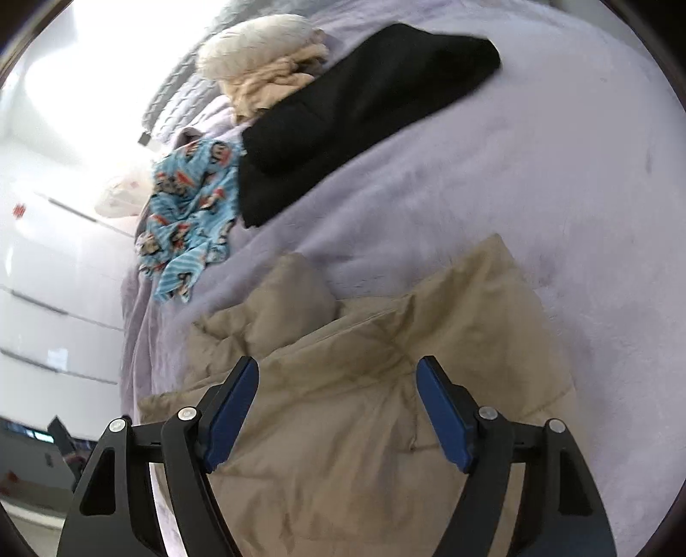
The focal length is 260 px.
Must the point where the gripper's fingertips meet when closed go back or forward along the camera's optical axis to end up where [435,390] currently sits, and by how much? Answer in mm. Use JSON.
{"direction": "back", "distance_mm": 45}

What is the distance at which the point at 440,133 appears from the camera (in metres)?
0.246

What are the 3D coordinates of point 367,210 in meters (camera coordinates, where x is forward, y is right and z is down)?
(0.270, 0.029, -0.085)

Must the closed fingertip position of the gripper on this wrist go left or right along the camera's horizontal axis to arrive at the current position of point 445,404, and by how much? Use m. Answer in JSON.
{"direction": "right", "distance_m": 0.033}

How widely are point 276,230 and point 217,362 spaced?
18.1cm

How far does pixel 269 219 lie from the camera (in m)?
0.358

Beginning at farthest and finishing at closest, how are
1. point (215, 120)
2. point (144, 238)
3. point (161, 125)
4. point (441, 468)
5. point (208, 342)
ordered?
1. point (161, 125)
2. point (215, 120)
3. point (144, 238)
4. point (208, 342)
5. point (441, 468)

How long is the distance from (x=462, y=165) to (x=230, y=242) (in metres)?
0.371

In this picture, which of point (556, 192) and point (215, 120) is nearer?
point (556, 192)

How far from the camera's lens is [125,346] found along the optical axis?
625mm

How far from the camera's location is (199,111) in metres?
0.919

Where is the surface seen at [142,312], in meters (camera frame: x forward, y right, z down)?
(0.659, -0.619, 0.066)

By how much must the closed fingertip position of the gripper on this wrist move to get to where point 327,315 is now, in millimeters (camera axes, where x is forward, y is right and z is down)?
(83, -11, -17)

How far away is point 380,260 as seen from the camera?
242mm

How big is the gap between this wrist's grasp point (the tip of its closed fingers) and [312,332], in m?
0.073

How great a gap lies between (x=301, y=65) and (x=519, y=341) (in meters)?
0.737

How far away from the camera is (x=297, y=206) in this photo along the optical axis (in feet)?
1.070

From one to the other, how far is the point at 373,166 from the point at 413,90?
0.127m

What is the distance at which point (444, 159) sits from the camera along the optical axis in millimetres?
232

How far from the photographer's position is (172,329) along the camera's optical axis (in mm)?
455

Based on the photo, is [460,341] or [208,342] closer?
[460,341]

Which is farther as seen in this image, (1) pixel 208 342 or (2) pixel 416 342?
(1) pixel 208 342

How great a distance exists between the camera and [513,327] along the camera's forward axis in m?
0.136

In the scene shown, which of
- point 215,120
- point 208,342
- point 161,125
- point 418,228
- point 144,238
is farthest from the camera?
point 161,125

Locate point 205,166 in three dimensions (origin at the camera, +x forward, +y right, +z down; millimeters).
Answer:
(519, -318, -294)

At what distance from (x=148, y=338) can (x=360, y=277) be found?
2.107ft

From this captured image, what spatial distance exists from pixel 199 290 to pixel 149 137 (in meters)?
1.574
